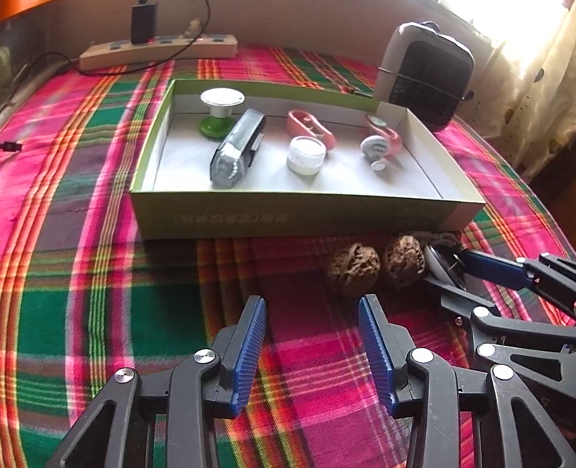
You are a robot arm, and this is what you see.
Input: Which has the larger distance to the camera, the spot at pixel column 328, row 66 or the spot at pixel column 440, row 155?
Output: spot at pixel column 328, row 66
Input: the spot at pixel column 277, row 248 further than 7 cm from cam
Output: yes
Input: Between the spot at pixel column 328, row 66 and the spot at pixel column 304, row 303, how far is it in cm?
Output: 45.2
